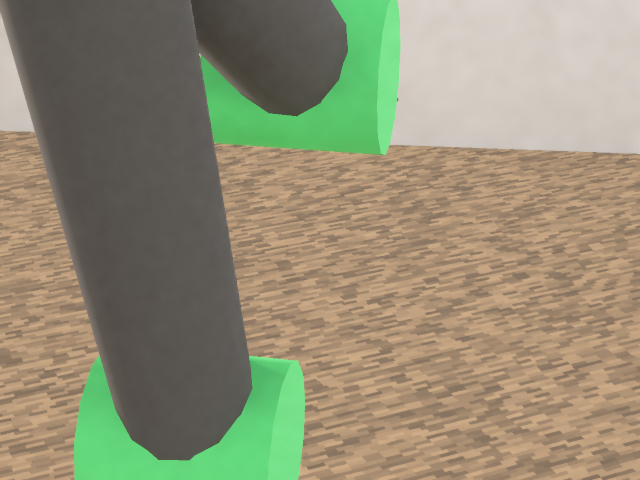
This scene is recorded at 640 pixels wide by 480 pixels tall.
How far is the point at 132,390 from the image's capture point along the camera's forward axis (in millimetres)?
549

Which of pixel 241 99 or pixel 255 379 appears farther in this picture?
pixel 241 99

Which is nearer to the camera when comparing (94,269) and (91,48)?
(91,48)

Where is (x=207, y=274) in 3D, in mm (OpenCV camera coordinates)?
(-43, 13, 510)

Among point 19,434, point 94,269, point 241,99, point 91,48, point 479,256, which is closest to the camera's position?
point 91,48

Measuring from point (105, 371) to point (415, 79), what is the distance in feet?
10.49

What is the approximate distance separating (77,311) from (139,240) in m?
2.49

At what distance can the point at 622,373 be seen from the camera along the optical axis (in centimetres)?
268.0

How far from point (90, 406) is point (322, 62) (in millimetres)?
187

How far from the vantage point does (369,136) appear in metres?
0.65

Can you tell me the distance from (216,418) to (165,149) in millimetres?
152

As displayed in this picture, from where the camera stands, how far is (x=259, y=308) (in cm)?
292.8

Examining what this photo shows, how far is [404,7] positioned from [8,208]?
1.18 m

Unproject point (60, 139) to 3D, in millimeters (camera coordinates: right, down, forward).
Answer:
(-88, -34, 453)

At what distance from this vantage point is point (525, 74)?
12.018 feet

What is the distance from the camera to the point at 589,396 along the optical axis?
2.60 metres

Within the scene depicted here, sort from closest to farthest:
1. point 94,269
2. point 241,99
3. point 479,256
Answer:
point 94,269 → point 241,99 → point 479,256

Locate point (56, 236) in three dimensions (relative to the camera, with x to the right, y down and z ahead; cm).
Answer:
(-64.5, -0.9, 325.9)

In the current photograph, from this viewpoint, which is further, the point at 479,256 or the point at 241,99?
the point at 479,256

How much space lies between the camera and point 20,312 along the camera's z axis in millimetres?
2914

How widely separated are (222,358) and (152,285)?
62 millimetres

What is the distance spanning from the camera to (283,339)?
2806 millimetres

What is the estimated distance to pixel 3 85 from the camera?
3.84 metres
